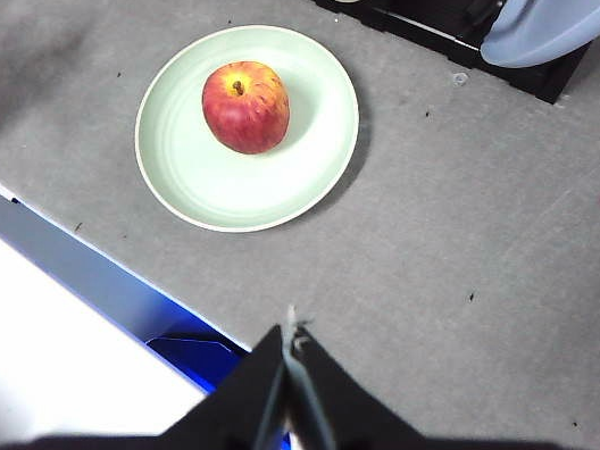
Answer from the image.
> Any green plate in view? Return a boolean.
true
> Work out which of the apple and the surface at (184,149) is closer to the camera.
the apple
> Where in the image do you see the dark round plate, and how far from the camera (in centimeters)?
I can't find the dark round plate in this picture.
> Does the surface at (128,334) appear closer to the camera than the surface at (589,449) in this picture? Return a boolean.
false
